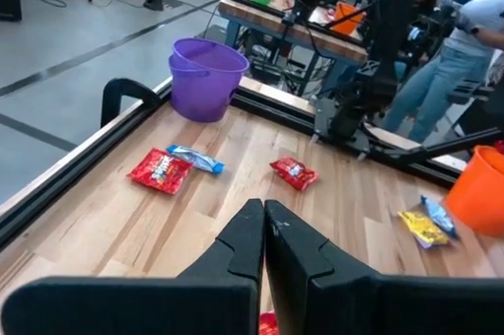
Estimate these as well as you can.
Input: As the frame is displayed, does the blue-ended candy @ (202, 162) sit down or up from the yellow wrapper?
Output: Up.
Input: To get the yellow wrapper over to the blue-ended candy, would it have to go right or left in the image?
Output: Left.
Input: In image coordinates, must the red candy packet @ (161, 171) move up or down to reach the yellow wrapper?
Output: Down.
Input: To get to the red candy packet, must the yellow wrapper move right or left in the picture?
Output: Left.
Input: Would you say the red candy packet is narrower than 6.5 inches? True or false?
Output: True.
